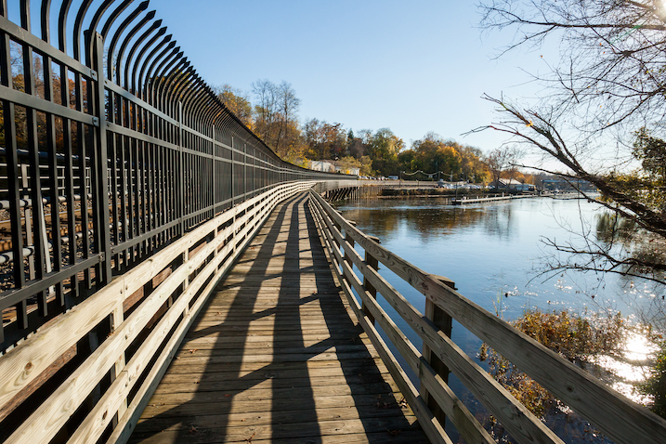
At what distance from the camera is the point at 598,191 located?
273 inches

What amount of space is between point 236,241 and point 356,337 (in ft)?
14.5

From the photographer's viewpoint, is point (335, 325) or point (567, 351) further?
point (567, 351)

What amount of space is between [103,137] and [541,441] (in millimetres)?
3007

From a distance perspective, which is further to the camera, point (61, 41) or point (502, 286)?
point (502, 286)

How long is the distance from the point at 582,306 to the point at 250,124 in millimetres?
59573

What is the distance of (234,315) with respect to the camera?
5357 mm

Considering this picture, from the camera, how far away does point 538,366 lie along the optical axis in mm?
1719

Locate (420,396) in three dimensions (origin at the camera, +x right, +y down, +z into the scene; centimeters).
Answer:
(66, 132, 309)

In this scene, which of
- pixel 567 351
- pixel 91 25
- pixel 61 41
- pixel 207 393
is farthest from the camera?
pixel 567 351

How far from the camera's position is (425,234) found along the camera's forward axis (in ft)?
88.1

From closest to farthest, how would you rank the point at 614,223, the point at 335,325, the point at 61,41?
the point at 61,41
the point at 335,325
the point at 614,223

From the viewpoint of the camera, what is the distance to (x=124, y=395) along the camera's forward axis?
8.71 feet

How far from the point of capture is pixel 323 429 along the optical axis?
298 cm

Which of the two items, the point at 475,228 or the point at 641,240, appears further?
the point at 475,228

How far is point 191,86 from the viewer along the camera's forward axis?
17.1ft

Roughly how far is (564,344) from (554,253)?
1082 cm

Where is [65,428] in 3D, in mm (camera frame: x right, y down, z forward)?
(-1533, 1181, 2278)

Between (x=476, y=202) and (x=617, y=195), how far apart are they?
192ft

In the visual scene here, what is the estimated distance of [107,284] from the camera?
257 centimetres

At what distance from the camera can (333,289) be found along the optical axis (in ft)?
22.3

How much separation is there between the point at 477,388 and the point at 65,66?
289 centimetres

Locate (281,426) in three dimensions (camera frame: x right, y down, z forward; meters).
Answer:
(-0.38, 1.52, 3.00)
